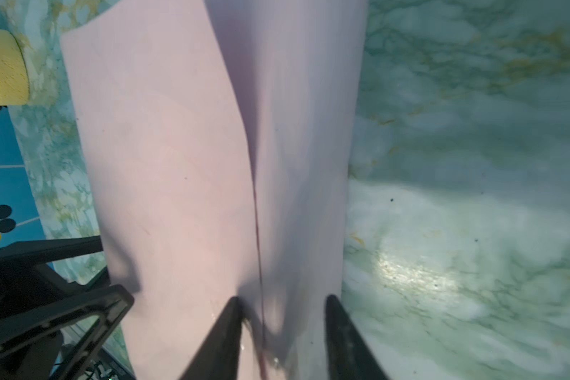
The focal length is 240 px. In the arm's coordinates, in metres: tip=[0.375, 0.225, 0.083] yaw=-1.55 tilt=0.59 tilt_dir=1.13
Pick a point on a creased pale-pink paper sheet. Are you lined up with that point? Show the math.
Creased pale-pink paper sheet: pixel (216, 85)
Going straight down, the gripper lands at: (279, 308)
Offset right in the image ≈ -0.012 m
Offset up in the image ≈ 0.077 m
Image right, in the arm's axes = (cos(yaw), sin(yaw)) = (cos(-1.55), sin(-1.55)) = (0.021, -1.000)
Image up, in the arm's axes = (-sin(yaw), cos(yaw)) = (1.000, 0.021)
Move = offset right · image right + offset up · image up = -0.012 · (0.021, -1.000) + 0.077 · (1.000, 0.021) = (0.077, 0.014) m
New position = tip + move = (0.375, 0.225) + (0.077, 0.014) = (0.452, 0.239) m
Length of the move = √(0.077² + 0.014²) = 0.078 m
Lined up (within 0.02 m)? 0.078 ≥ 0.02, so no
